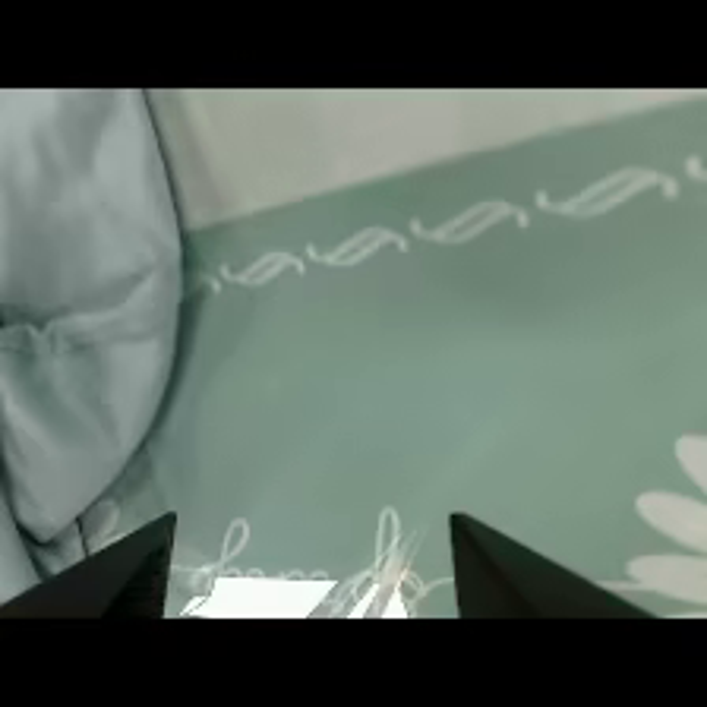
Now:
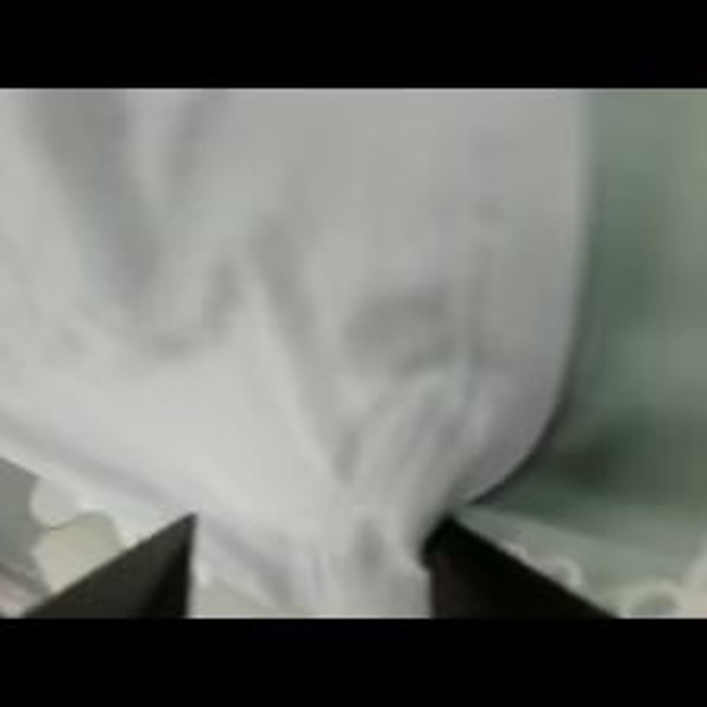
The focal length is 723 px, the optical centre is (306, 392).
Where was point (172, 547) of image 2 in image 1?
on the gripper
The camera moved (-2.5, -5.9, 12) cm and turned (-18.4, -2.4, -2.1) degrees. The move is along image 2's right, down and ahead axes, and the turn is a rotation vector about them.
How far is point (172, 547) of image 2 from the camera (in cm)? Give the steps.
In image 1: it moves with the camera, so can't triangulate
Depth by eye ≈ 16.8 cm
